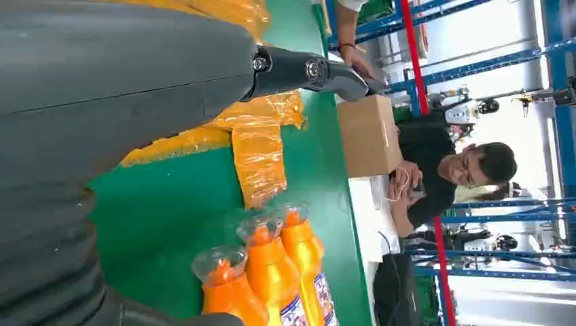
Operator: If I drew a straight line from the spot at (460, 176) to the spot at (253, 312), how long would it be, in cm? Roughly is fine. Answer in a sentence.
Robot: The spot at (460, 176) and the spot at (253, 312) sit about 120 centimeters from each other.
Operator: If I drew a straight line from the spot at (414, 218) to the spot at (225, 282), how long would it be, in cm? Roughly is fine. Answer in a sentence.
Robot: The spot at (414, 218) and the spot at (225, 282) sit about 119 centimeters from each other.
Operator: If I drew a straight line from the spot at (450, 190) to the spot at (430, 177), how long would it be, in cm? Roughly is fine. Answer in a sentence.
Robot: The spot at (450, 190) and the spot at (430, 177) sit about 10 centimeters from each other.
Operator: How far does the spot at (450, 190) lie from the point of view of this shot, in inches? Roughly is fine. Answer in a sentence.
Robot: Measured from the camera, the spot at (450, 190) is 52 inches away.
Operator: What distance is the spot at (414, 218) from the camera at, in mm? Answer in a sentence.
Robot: The spot at (414, 218) sits 1319 millimeters from the camera.
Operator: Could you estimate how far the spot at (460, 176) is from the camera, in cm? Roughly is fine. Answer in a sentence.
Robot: The spot at (460, 176) has a depth from the camera of 124 centimeters.
